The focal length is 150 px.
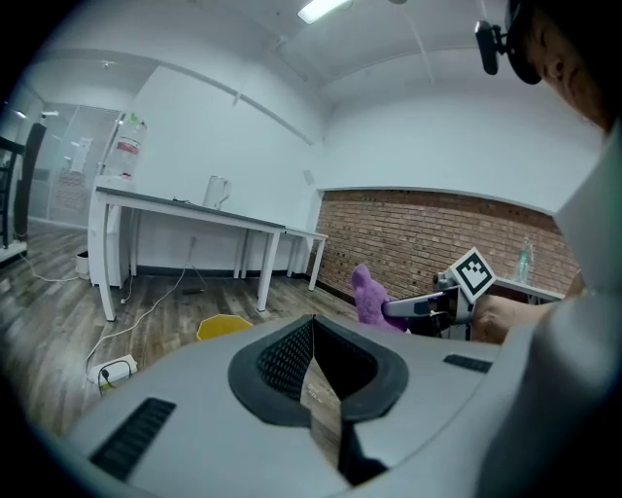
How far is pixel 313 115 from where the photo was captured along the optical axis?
74.13 inches

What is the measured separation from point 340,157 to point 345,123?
68.3 centimetres

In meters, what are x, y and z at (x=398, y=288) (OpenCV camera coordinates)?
(0.929, 0.454, 1.373)

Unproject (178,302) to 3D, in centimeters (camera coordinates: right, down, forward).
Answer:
(-103.1, 44.3, 86.9)

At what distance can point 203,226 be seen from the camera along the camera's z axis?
131.1 cm

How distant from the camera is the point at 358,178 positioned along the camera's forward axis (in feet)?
5.649

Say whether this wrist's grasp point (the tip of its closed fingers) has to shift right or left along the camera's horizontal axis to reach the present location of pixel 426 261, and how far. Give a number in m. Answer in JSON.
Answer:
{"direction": "right", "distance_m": 1.130}

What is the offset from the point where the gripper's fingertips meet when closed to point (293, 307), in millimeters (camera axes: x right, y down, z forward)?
(-170, 558, 1250)

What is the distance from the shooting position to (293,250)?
2.198 metres

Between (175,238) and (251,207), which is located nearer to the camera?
(175,238)

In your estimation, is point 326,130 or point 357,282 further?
point 326,130

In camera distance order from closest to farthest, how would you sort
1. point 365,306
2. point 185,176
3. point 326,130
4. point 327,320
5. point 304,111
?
point 327,320
point 365,306
point 185,176
point 304,111
point 326,130

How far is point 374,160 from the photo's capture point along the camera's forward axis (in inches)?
62.03

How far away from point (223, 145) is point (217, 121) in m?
0.287

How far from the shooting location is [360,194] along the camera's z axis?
1799 mm

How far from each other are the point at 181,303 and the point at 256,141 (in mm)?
1811

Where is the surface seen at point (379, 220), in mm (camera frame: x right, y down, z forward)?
(801, -291, 1600)

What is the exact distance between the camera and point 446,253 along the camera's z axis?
1094mm

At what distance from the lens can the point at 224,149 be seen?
1.250 meters

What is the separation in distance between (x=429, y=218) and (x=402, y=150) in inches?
32.84

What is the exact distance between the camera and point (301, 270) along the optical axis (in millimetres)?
2283

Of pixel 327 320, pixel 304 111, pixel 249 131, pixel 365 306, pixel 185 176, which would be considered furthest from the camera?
pixel 304 111

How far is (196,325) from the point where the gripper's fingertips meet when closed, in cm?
108.6

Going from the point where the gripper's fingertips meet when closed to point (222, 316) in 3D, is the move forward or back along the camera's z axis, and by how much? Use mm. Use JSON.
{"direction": "forward", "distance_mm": 462}

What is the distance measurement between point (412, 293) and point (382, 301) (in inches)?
57.10

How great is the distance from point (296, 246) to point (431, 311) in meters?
2.041

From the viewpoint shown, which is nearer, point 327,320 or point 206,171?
point 327,320
